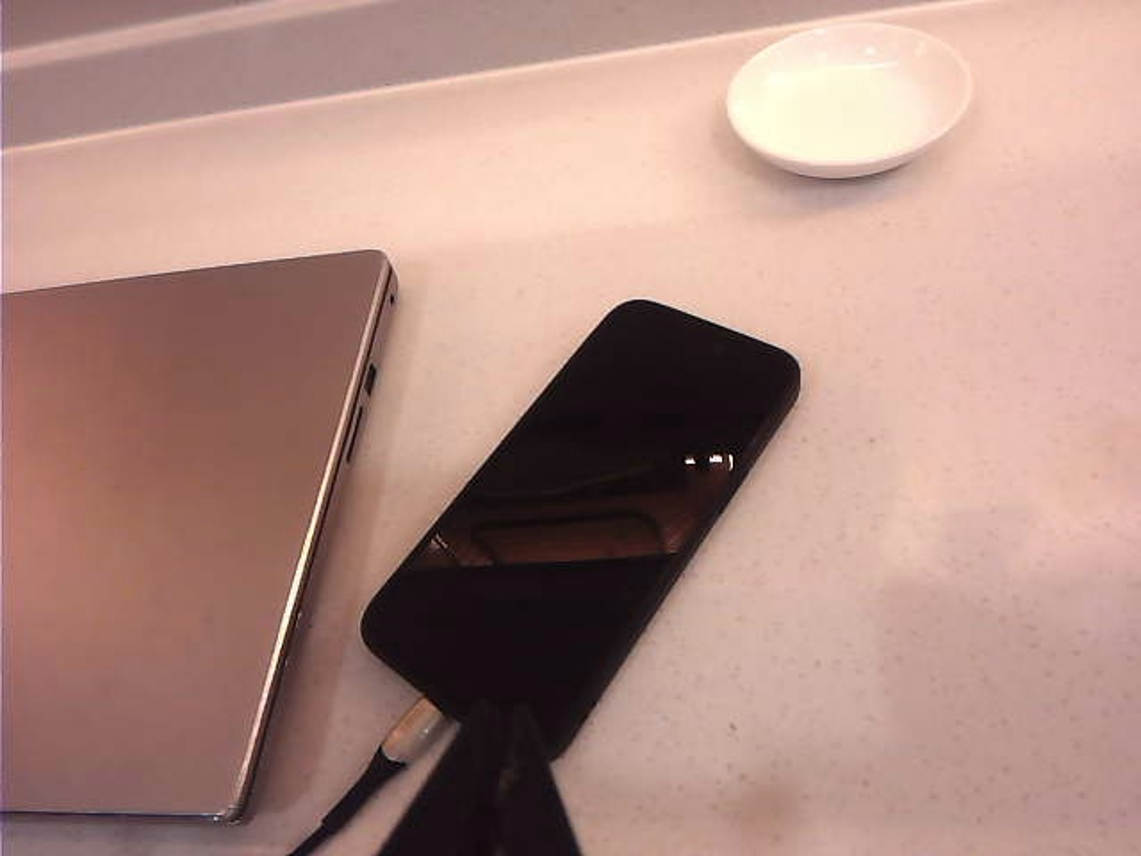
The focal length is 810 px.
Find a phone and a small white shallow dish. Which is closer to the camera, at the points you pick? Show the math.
Phone: pixel (532, 587), depth ≈ 25.5 cm
Small white shallow dish: pixel (845, 98), depth ≈ 37.3 cm
Comparison: 25.5 < 37.3
Closer: phone
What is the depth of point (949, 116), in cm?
33.9
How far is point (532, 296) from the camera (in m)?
0.35
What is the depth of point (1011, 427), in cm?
26.8
